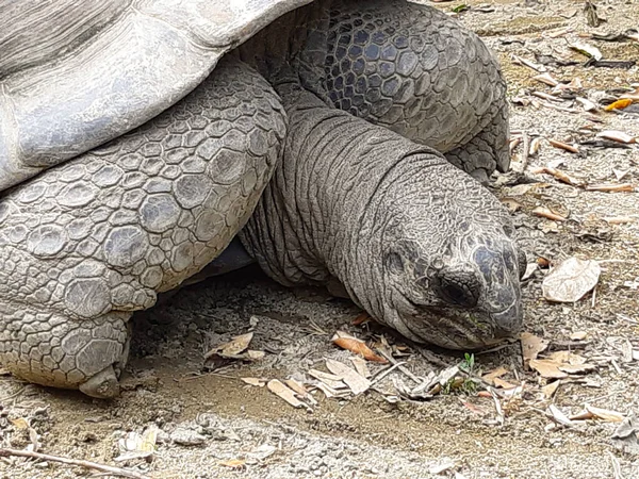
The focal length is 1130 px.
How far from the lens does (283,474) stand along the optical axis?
10.2 ft

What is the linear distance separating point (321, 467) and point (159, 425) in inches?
21.8

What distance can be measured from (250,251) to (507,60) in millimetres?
3574

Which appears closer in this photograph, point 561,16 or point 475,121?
point 475,121

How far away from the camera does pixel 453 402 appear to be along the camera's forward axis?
354 centimetres

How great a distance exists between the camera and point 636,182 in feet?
17.6

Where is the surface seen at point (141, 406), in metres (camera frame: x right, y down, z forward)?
(-0.55, 0.52, 3.51)

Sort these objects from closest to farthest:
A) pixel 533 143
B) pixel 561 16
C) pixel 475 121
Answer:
pixel 475 121
pixel 533 143
pixel 561 16

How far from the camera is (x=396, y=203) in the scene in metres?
3.76

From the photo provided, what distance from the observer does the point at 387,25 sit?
4.45m

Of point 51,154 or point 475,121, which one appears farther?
point 475,121

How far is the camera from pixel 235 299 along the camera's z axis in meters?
4.30

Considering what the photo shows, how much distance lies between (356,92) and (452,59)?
0.43 meters

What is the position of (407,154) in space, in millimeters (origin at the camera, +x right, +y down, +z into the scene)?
(306, -295, 3949)

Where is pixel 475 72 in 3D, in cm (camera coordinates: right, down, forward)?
(64, -68, 464)

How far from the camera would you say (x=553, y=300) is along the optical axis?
13.8 ft

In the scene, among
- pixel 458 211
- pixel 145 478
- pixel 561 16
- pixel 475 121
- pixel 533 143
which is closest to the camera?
pixel 145 478

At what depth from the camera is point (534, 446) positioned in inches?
129

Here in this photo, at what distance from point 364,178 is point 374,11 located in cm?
91

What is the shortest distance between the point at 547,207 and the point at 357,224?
1.52 meters

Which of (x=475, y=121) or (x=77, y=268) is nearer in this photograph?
(x=77, y=268)

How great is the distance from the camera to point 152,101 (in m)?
3.35

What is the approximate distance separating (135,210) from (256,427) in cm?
74
